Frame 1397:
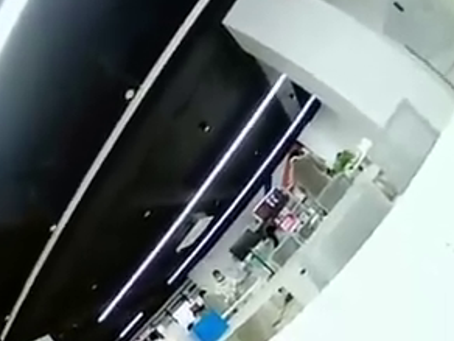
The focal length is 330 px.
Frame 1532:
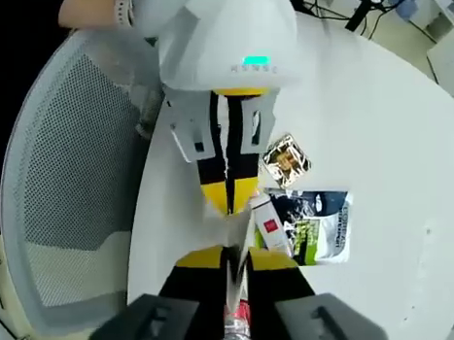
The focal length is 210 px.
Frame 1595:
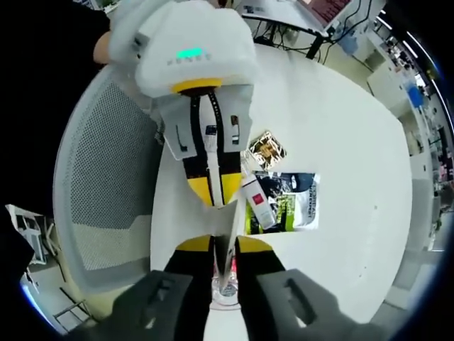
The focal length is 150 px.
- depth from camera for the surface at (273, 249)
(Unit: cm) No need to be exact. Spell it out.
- Twenty-four centimetres
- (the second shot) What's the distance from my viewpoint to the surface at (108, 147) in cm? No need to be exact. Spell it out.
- Thirty-two centimetres
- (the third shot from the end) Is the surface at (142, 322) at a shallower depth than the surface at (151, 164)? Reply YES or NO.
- NO
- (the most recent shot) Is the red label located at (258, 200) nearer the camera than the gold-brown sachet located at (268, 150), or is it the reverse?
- The red label
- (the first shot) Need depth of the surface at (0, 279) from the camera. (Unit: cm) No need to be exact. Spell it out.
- Two hundred sixty-seven centimetres
